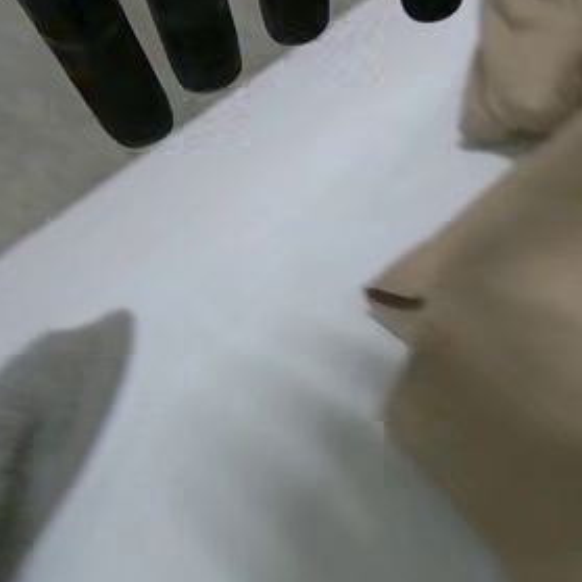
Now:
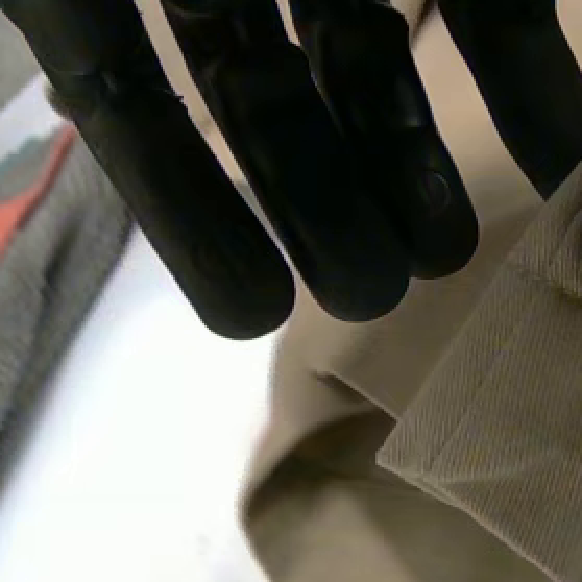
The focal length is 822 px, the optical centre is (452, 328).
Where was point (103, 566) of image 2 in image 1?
out of view
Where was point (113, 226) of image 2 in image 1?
out of view
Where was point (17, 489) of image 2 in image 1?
out of view
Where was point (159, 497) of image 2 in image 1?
out of view
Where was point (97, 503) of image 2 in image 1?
out of view
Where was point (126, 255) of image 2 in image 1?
out of view
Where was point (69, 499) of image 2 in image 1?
out of view
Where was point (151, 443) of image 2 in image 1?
out of view
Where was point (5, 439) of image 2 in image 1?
out of view
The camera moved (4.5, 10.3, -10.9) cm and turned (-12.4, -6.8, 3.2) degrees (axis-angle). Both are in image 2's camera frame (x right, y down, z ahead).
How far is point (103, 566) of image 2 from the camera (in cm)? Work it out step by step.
Same point in image 1: out of view, so can't triangulate
Estimated depth ≈ 24.0 cm
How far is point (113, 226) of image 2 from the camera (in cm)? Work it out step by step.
Same point in image 1: out of view, so can't triangulate
Estimated depth ≈ 35.0 cm
